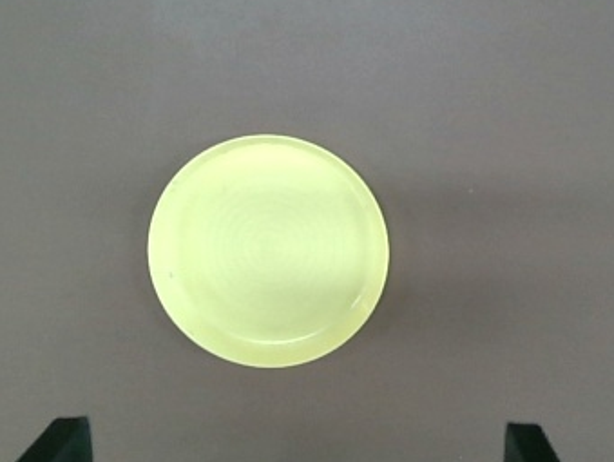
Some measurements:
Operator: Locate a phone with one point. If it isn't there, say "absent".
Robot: absent
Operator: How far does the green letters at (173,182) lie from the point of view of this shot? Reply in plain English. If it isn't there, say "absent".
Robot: absent
